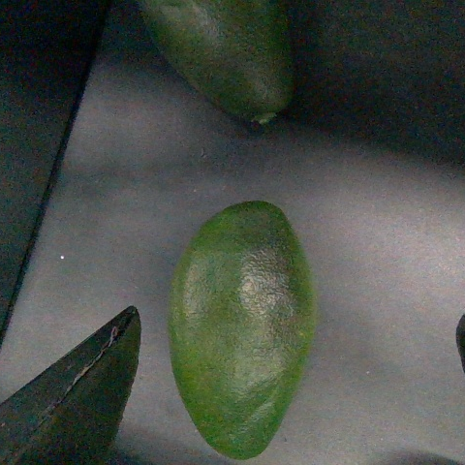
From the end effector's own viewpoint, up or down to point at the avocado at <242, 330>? down
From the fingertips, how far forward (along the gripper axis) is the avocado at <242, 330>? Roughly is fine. 0.02 metres
